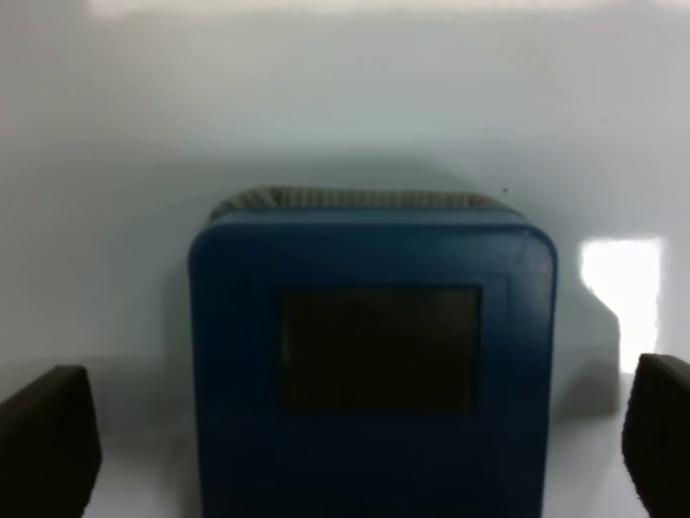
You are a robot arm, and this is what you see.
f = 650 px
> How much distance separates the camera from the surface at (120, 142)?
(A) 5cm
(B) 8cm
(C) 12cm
(C) 12cm
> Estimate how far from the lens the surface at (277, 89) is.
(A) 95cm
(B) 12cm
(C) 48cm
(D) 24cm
(B) 12cm
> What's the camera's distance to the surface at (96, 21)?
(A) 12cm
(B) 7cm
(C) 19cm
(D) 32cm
(A) 12cm
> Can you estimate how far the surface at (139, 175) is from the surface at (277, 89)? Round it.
3cm.
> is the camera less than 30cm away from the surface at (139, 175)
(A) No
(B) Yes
(B) Yes
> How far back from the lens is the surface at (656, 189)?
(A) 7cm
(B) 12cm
(B) 12cm
